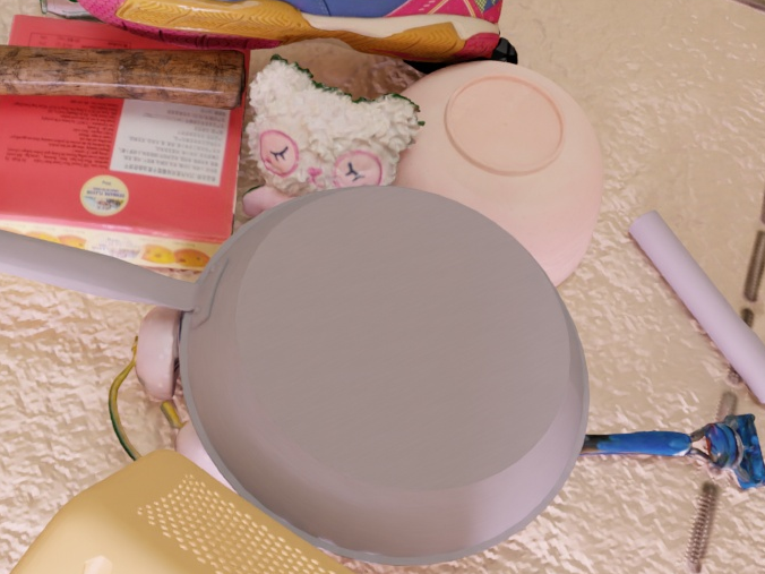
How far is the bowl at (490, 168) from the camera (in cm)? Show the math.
Opposite edges: (403, 92), (598, 216)
Actual span ≈ 13.2 cm
Span in pixels = √((598 − 403)² + (216 − 92)²) = 231 px
Focal length ≈ 1040 px
Depth = focal length × actual span ÷ span in pixels = 1040 × 13.2 ÷ 231 = 59.4 cm
